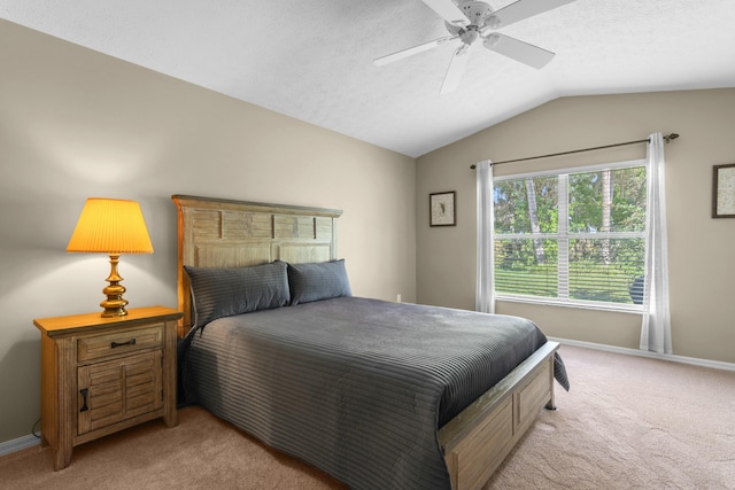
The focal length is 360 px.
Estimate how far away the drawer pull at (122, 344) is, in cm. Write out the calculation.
Edges: (110, 345), (136, 340)
Actual span ≈ 15.2 cm
Span in pixels = √((136 − 110)² + (345 − 340)²) = 26 px
Depth = focal length × actual span ÷ span in pixels = 360 × 15.2 ÷ 26 = 210.5 cm
